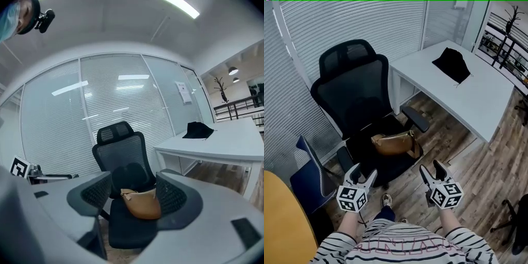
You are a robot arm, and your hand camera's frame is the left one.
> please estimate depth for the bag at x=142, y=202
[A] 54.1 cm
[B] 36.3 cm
B
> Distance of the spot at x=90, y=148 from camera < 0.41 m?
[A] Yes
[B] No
B
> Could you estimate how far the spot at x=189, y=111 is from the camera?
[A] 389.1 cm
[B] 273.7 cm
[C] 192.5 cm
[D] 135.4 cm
D
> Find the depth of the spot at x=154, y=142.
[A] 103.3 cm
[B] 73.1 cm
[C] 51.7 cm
A
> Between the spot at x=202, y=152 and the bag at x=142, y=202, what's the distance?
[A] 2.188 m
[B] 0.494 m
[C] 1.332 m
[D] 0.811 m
B
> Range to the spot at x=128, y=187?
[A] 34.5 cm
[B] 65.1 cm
B
